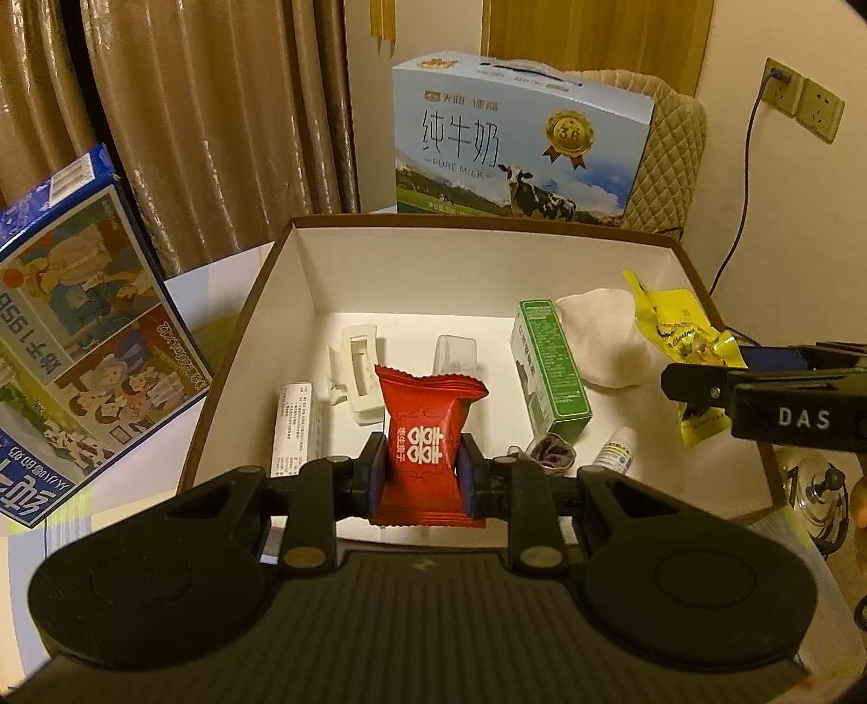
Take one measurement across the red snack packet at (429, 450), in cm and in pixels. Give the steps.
Physical size ≈ 5.5 cm
Edge pixels: (428, 524), (431, 376)
Apparent size = sqrt((431 - 428)^2 + (524 - 376)^2) = 148 px
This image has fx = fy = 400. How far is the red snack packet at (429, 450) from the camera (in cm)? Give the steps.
Distance from the camera = focal length * physical size / apparent size = 400 * 5.5 / 148 = 14.9 cm
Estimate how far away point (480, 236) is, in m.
0.32
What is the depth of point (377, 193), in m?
1.21
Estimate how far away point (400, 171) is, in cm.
46.5
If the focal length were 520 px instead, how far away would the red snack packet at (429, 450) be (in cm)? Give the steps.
Distance from the camera = focal length * physical size / apparent size = 520 * 5.5 / 148 = 19.3 cm
